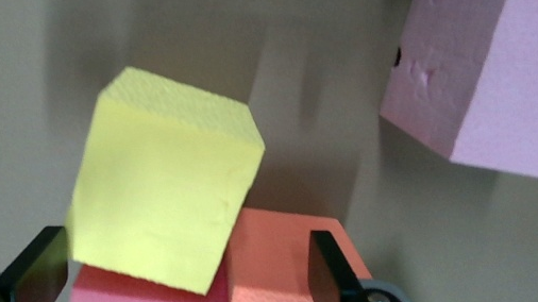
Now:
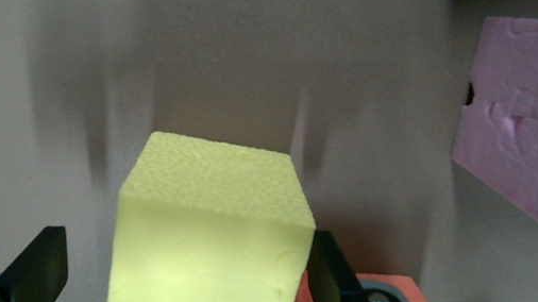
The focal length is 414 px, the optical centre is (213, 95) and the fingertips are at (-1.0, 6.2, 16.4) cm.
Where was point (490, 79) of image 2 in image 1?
[414, 42]
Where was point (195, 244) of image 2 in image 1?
[160, 152]
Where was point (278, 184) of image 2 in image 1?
[235, 119]
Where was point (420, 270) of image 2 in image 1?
[346, 214]
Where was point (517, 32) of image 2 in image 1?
[436, 1]
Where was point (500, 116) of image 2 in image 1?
[418, 72]
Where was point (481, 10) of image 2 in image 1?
out of view
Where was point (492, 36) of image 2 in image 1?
[418, 6]
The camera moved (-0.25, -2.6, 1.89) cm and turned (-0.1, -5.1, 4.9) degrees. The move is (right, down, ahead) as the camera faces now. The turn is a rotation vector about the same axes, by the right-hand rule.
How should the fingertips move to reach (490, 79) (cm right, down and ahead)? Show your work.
Match in image 1: (414, 42)
Lens distortion: small
Corrected for the turn = (414, 42) rotated by (0.1, 5.1, -4.9) degrees = (456, 19)
Parallax in y = 19 - 79 = -60 px
Pixels from centre = 19 - 95 = -76 px
Depth = (focal length · move down - pixels from centre · move ahead) / parallax = (414 · (-2.6) - (-76) · 1.89) / (-60) = (-1076.4 - (-143.64)) / (-60) = -932.76 / (-60) = 15.5 cm
Right of the camera ≈ 10.5 cm
Down from the camera ≈ -0.6 cm
From the fingertips = (right, down, depth) - fingertips = (10.5, -0.6, 15.5) - (-1.0, 6.2, 16.4) = (11.5, -6.8, -0.9) cm
If I closed now, would that point be between the fingertips? no
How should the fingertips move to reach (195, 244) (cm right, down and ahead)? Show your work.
Match in image 1: (160, 152)
Lens distortion: small
Corrected for the turn = (160, 152) rotated by (0.1, 5.1, -4.9) degrees = (202, 154)
Parallax in y = 154 - 244 = -90 px
Pixels from centre = 154 - 95 = 59 px
Depth = (focal length · move down - pixels from centre · move ahead) / parallax = (414 · (-2.6) - 59 · 1.89) / (-90) = (-1076.4 - 111.51) / (-90) = -1187.91 / (-90) = 13.2 cm
Right of the camera = (x - centre x) · depth / focal length = (195 - 213) · 13.2 / 414 = -0.6 cm
Down from the camera = (y - centre y) · depth / focal length = (244 - 95) · 13.2 / 414 = 4.8 cm
From the fingertips = (right, down, depth) - fingertips = (-0.6, 4.8, 13.2) - (-1.0, 6.2, 16.4) = (0.4, -1.4, -3.2) cm
If I closed now, would that point be between the fingertips? maybe
